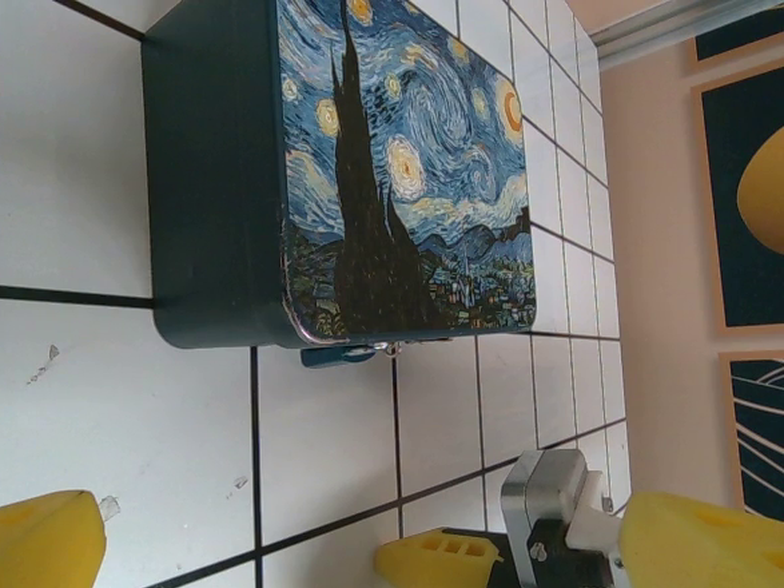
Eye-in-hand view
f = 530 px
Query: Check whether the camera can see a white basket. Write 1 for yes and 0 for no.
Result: 0
